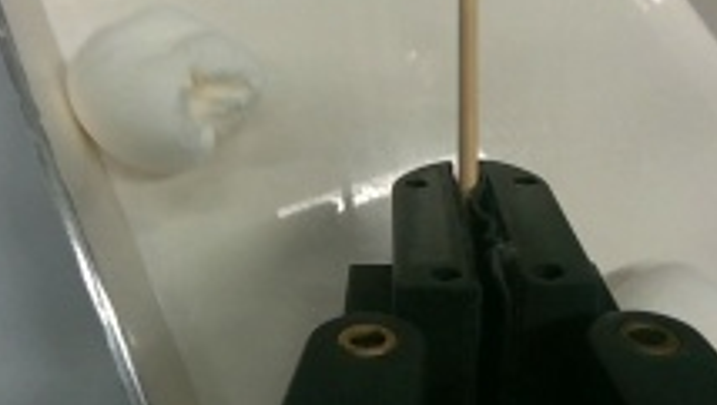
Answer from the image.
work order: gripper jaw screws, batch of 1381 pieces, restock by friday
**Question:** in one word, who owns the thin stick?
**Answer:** unknown

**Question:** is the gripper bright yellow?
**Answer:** no, it's black

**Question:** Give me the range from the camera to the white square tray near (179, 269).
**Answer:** I'd estimate 113 mm.

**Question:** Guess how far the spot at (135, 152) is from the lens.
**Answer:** It's roughly 110 mm from the lens.

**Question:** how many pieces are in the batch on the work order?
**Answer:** 1381 pieces

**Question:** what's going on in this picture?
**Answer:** a black gripper is holding a thin wooden stick over a shiny white tray with a pale, rounded lump in it.

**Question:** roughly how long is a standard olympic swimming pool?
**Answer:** it's 50 meters long.

